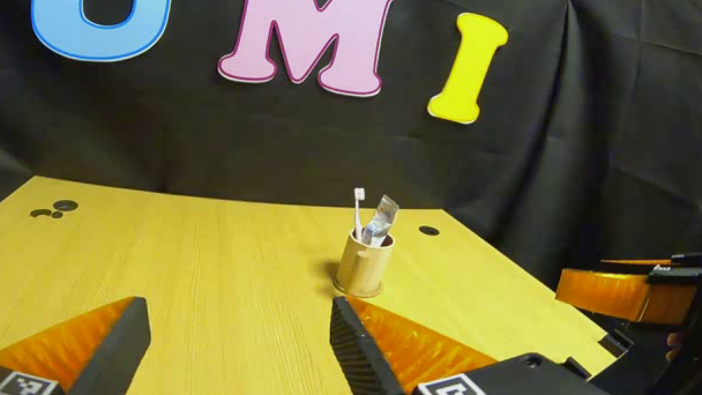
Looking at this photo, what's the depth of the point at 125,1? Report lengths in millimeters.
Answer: Approx. 493 mm.
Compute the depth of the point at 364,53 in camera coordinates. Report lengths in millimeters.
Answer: Approx. 728 mm.
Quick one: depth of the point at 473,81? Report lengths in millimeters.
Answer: Approx. 853 mm.
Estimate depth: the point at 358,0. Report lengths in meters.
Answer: Approx. 0.659 m.
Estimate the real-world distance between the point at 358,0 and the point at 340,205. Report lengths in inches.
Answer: Approx. 21.7 in.
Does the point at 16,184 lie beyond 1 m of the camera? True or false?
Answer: False.
